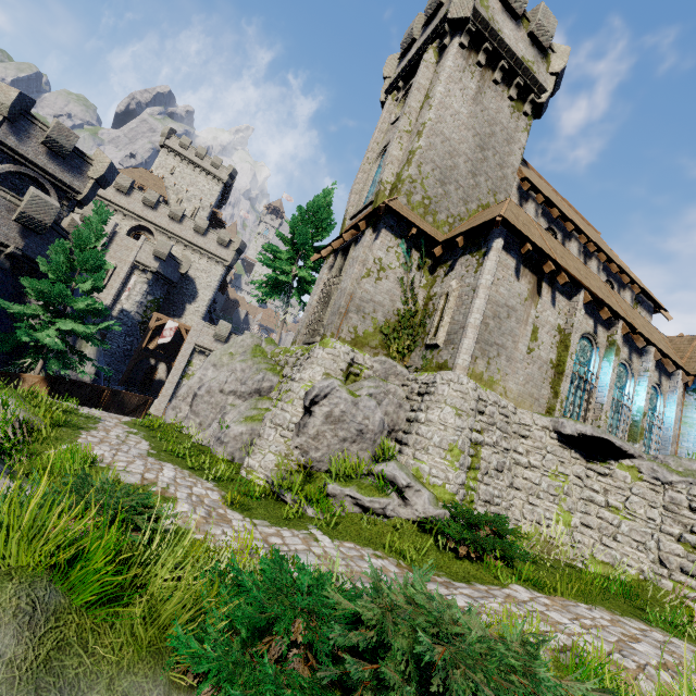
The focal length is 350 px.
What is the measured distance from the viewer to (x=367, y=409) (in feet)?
33.0

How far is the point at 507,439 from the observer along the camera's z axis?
1152cm

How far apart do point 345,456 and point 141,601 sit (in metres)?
6.70

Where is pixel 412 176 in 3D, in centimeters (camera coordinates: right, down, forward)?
(275, -728, 1478)

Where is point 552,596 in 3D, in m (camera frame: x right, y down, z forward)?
(3.70, 4.49, 6.28)

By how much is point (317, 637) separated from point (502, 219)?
1262 cm

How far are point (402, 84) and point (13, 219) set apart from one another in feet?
74.1

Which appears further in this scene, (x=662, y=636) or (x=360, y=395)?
(x=360, y=395)

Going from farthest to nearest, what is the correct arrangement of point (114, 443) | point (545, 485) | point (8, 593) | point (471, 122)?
point (471, 122)
point (545, 485)
point (114, 443)
point (8, 593)

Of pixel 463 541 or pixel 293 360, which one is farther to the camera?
pixel 293 360

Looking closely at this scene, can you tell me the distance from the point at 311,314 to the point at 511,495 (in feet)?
35.0

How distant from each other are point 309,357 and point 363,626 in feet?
31.4

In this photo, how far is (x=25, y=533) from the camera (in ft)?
9.18

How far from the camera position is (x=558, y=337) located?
14.0 meters

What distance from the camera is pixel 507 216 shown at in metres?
12.5

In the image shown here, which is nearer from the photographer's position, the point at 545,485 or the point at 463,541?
the point at 463,541

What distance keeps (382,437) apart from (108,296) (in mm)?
37522

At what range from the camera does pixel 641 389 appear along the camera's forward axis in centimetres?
1625

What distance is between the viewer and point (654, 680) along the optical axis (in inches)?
168

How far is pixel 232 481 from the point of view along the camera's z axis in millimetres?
9156

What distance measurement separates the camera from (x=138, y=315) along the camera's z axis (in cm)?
3809

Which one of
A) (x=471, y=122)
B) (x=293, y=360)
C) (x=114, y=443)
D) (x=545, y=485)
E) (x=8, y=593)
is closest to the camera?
(x=8, y=593)

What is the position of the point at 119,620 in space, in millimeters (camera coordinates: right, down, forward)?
(-1896, 2257, 2883)
